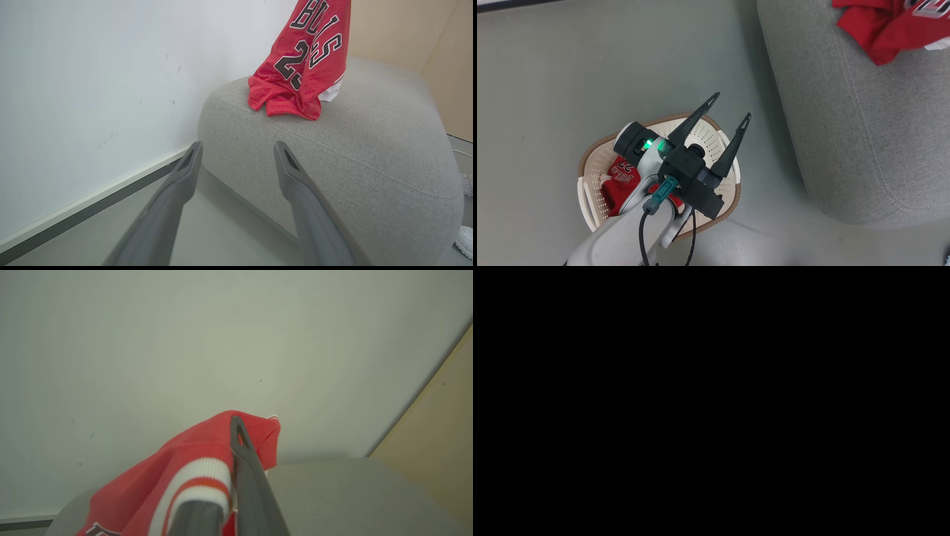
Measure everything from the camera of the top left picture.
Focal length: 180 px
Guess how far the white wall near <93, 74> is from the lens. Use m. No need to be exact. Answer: ~0.36 meters.
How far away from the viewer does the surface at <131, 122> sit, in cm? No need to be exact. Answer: ~46 centimeters.
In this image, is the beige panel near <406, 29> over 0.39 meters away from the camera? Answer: Yes.
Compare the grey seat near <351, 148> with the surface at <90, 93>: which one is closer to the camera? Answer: The grey seat near <351, 148>.
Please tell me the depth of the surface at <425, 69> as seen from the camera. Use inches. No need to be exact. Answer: ~30 inches.
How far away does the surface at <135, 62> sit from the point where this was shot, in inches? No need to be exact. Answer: ~16 inches.
